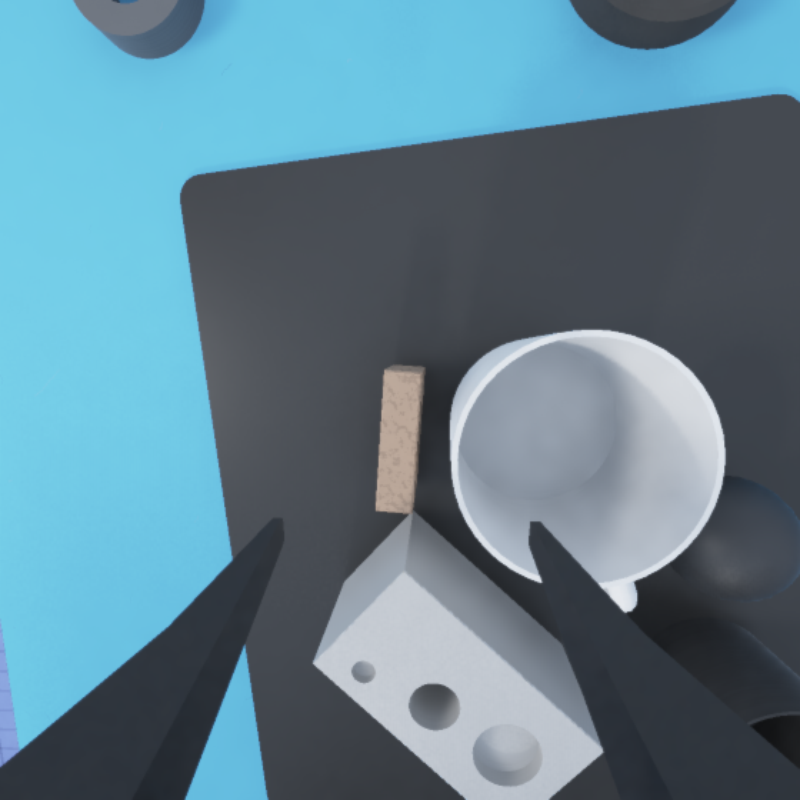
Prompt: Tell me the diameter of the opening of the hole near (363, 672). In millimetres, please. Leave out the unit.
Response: 10

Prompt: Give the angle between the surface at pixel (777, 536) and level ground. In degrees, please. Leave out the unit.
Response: 25

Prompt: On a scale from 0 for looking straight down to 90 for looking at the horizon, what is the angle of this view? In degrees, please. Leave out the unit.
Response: 8

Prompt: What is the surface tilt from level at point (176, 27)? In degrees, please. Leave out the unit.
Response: 90

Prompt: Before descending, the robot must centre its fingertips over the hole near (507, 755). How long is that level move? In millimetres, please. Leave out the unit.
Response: 123

